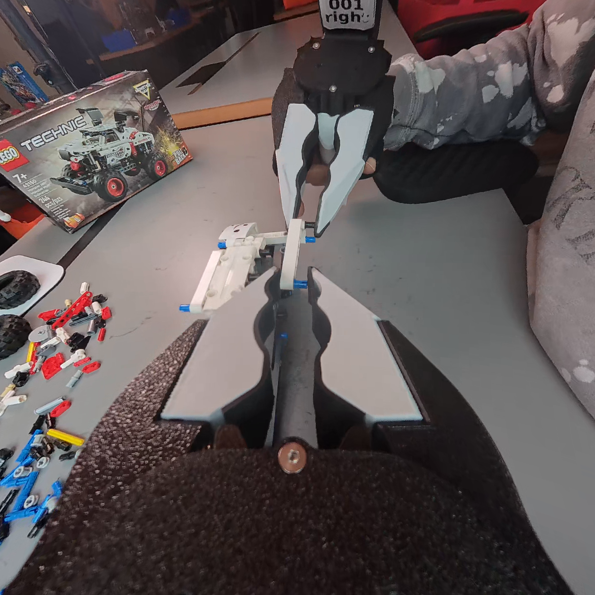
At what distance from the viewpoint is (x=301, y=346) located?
0.224 metres

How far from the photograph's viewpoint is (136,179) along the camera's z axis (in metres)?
0.454

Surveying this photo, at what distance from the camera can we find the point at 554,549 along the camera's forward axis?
0.129 metres

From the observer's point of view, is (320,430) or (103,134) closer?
(320,430)

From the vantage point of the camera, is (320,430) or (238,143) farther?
(238,143)

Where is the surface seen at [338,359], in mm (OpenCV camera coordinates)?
(13, 20, 79)

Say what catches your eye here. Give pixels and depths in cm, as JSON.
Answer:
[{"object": "long white beam", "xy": [291, 254], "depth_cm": 15.2}, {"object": "grey table", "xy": [402, 289], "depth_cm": 23.9}]

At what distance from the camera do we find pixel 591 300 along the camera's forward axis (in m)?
0.157

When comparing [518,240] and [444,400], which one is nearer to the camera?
[444,400]

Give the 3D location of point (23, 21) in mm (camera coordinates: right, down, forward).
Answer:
(-503, -507, 458)

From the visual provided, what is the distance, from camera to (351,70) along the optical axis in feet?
0.633

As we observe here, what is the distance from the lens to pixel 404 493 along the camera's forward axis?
4.7 centimetres

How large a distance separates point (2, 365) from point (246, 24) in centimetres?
400.6

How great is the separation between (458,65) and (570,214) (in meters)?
0.201

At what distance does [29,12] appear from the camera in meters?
2.117

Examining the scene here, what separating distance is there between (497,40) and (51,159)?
1.924 feet

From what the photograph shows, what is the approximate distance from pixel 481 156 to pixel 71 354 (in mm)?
521

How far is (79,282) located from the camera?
34.1 cm
